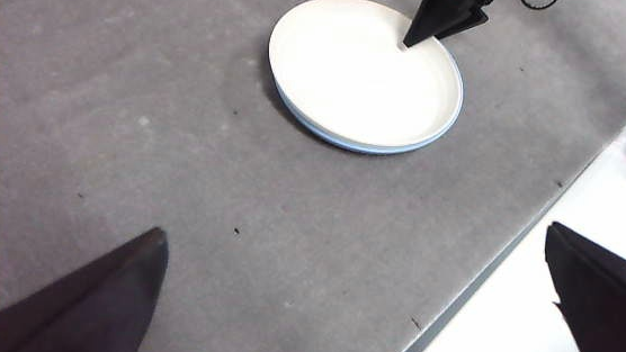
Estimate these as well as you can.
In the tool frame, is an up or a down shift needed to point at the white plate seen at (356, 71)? Down
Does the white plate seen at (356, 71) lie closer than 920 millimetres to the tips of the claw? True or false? True
